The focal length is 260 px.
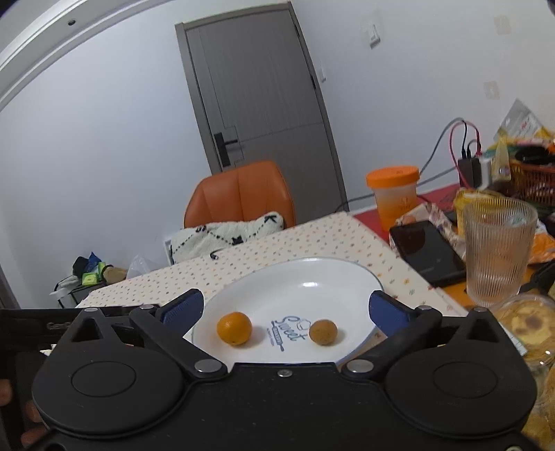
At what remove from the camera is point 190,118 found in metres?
1.588

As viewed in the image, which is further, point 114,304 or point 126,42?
point 126,42

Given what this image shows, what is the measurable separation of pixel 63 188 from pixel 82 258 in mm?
593

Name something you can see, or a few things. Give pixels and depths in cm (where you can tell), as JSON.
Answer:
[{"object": "ribbed clear glass", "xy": [498, 253]}, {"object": "dull brown round fruit", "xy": [323, 332], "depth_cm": 23.1}, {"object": "plate", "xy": [295, 273], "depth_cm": 34.8}]

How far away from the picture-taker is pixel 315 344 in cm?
24.3

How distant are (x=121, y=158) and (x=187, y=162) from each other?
1.725 ft

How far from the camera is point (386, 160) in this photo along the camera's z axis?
1.214 meters

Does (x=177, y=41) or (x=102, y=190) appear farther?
(x=102, y=190)

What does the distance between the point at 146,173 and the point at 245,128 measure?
776 mm

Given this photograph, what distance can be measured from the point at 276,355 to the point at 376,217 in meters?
0.402

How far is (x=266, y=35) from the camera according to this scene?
4.910 ft

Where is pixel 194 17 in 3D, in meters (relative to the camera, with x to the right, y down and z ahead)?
(-0.672, -1.576, 1.356)

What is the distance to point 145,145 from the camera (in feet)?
5.164

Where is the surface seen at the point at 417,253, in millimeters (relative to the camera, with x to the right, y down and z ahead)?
(183, 32, 326)

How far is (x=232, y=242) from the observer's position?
0.929 metres

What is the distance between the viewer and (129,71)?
1.383 m

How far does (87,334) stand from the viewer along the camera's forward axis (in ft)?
0.213

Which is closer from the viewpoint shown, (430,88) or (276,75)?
(430,88)
